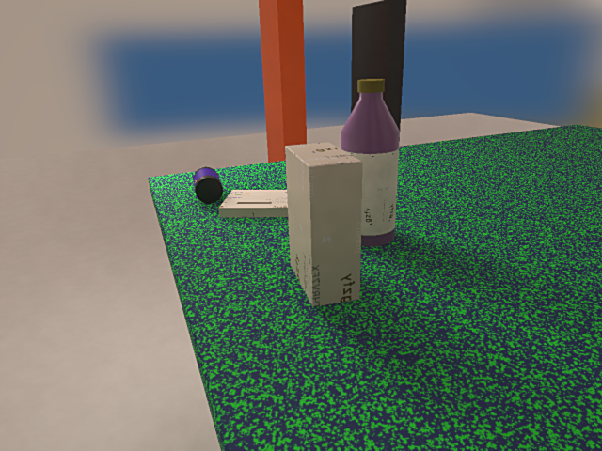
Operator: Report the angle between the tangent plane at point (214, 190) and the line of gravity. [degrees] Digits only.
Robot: 0
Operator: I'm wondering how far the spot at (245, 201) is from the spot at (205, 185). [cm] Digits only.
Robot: 8.0
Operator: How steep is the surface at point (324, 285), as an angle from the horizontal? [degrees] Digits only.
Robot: 90
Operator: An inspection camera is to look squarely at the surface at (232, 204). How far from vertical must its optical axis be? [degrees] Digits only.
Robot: 2
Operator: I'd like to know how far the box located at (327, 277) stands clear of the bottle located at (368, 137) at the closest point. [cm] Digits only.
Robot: 5.1
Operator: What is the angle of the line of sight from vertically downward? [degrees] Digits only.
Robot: 68
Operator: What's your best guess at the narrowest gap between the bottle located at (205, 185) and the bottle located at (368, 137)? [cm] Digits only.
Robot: 22.9
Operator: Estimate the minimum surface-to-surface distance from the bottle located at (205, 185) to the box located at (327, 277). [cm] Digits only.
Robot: 26.1
